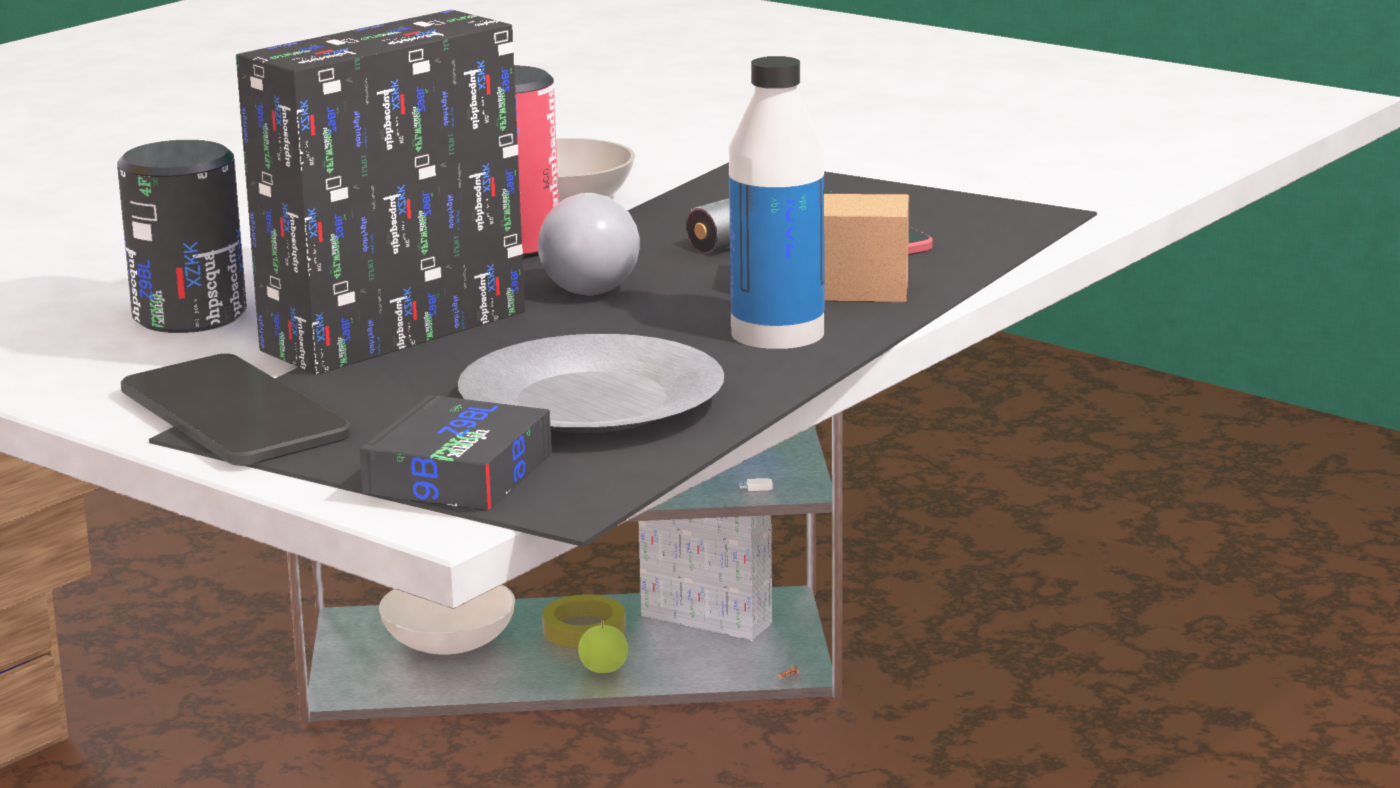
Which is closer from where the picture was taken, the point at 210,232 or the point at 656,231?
the point at 210,232

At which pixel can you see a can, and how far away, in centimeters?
[182, 235], 169.2 centimeters

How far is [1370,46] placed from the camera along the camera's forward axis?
152.41 inches

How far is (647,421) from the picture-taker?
1.544 metres

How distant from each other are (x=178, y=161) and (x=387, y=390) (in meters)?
0.220

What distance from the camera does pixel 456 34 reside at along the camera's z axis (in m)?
1.644

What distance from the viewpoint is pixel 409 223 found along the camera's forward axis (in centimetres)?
165.2

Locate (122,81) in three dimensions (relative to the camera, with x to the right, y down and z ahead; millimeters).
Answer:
(-504, -273, 2341)

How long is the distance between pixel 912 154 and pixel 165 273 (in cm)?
63.9

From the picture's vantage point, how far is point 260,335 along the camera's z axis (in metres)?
1.669

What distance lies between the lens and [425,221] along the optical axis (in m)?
1.661

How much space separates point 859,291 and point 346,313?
0.336 m

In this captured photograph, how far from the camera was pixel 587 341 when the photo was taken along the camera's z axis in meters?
1.640

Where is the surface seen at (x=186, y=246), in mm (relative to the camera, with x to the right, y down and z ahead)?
(-324, -93, 1695)

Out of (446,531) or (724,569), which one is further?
(724,569)

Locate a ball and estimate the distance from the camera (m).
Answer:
[588, 244], 1.726 m

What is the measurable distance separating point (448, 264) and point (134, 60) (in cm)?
84.0

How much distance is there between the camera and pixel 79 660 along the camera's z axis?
11.075 feet

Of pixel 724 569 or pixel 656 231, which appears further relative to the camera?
pixel 724 569
